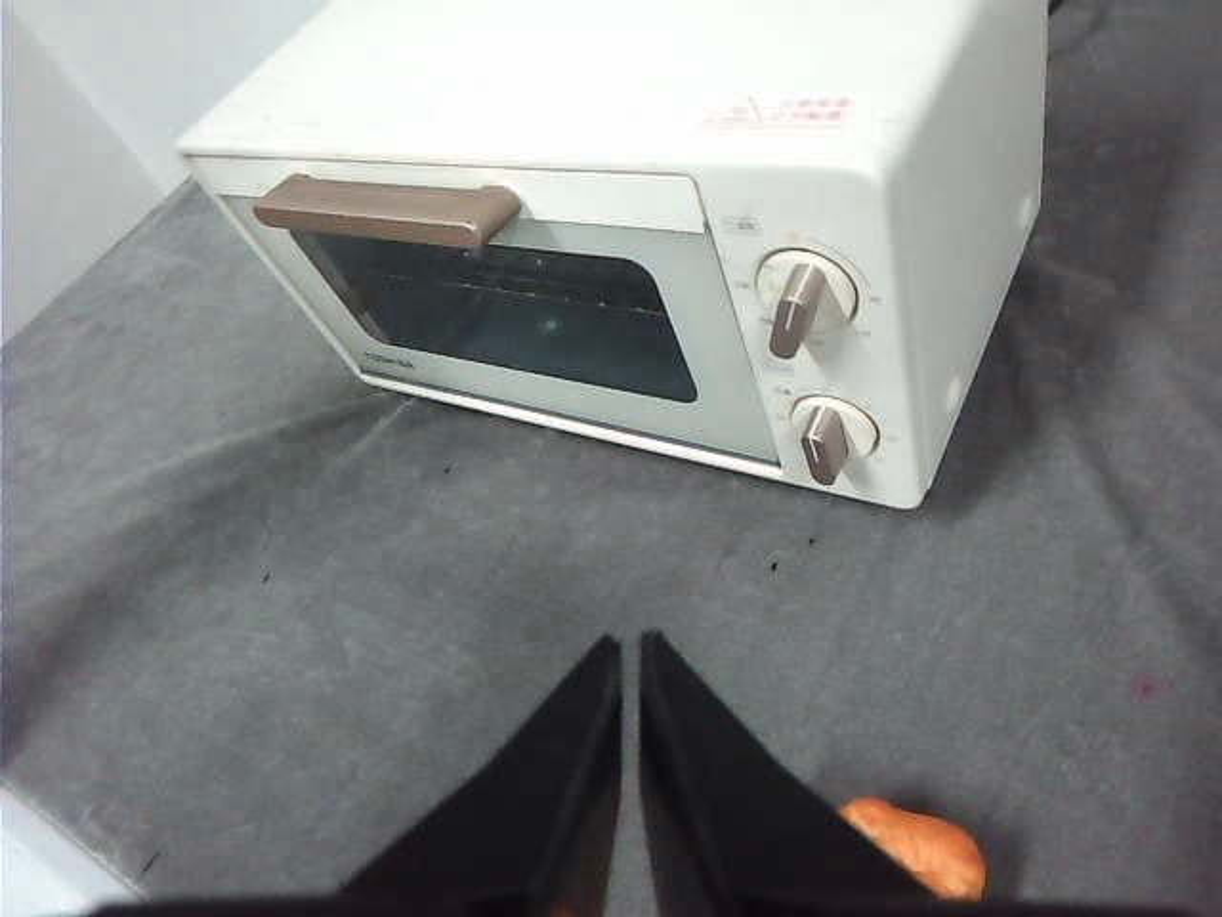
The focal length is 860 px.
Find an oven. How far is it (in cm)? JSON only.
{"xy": [631, 230], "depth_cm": 31.6}
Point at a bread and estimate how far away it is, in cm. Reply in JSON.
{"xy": [917, 847], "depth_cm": 29.7}
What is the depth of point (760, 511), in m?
0.431
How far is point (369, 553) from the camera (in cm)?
49.9
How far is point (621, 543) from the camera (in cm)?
44.7
